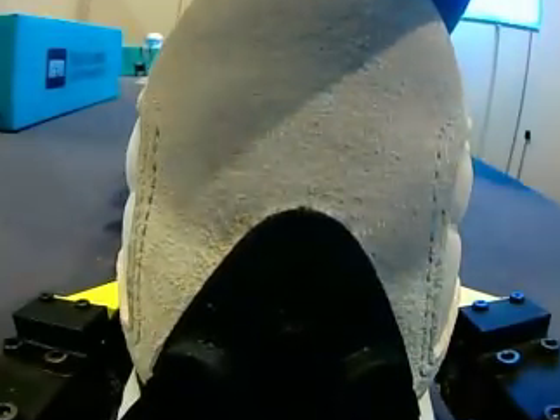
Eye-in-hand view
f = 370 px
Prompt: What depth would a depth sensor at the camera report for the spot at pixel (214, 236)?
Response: Roughly 2.9 in.

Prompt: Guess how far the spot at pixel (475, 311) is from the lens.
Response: Roughly 3.5 in.

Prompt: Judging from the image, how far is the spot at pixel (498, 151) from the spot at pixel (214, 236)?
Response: Roughly 98.6 in.

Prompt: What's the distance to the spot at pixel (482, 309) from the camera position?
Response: Roughly 3.5 in.

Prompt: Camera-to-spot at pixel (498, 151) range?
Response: Roughly 82.2 in.

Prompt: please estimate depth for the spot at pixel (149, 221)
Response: Roughly 3.0 in.

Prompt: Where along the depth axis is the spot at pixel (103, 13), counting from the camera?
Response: Roughly 87.9 in.

